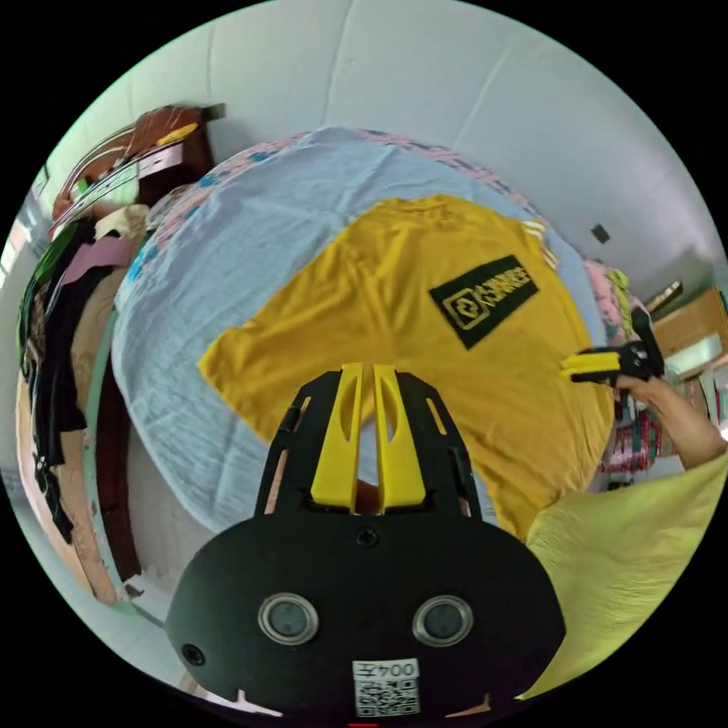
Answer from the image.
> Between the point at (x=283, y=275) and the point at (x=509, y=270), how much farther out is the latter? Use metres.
0.109
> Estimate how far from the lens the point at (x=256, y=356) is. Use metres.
0.265
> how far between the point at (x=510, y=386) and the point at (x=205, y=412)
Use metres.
0.483
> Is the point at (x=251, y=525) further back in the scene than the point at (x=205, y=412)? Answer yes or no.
no
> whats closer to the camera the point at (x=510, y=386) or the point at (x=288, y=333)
point at (x=288, y=333)
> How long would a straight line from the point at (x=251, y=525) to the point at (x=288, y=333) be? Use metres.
0.265
